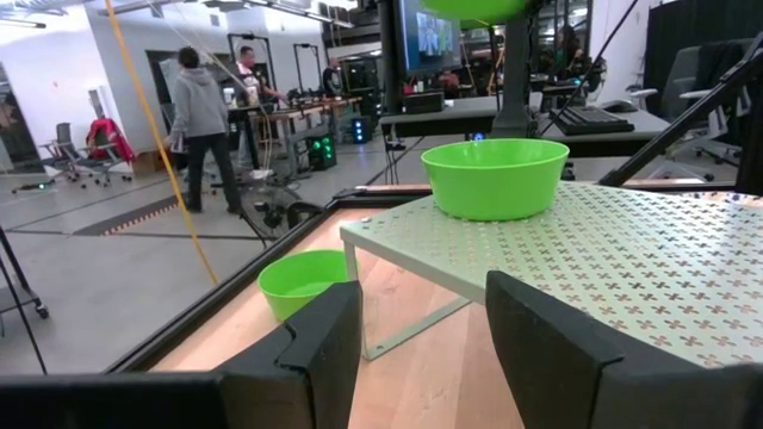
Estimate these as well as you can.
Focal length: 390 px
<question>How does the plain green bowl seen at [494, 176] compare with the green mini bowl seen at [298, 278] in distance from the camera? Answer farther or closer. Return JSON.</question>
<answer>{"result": "closer"}</answer>
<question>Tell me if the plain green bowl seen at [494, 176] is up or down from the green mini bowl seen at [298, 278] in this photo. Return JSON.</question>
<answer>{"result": "up"}</answer>
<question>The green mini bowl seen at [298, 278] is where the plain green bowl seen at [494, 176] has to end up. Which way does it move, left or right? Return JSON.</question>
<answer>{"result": "left"}</answer>
